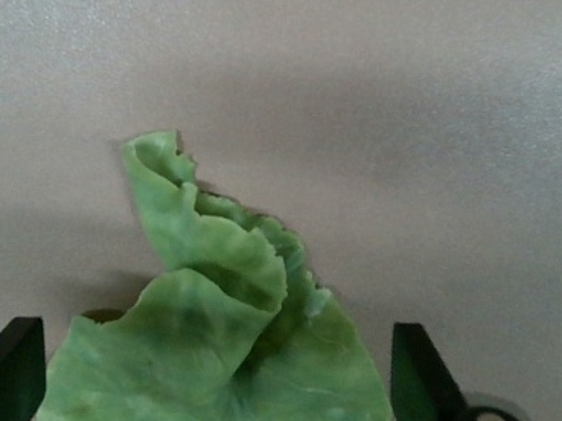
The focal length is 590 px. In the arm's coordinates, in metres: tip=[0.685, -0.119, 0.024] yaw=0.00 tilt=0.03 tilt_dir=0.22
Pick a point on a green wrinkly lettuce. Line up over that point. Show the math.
Green wrinkly lettuce: pixel (236, 379)
Where the gripper would land: (219, 337)
Error right in the image ≈ 0.004 m
Error up in the image ≈ -0.019 m
Image right, in the arm's axes = (cos(yaw), sin(yaw)) = (cos(0.00), sin(0.00)) = (1.000, 0.000)
Image up, in the arm's axes = (-sin(yaw), cos(yaw)) = (0.000, 1.000)
Move = error right × image right + error up × image up = 0.004 × (1.000, 0.000) + (-0.019) × (0.000, 1.000) = (0.004, -0.019) m
Goal = tip + move = (0.685, -0.119) + (0.004, -0.019) = (0.689, -0.138) m
Distance to move = √(0.004² + (-0.019)²) = 0.019 m
Lined up already (within 0.02 m)? 0.019 < 0.02, so yes
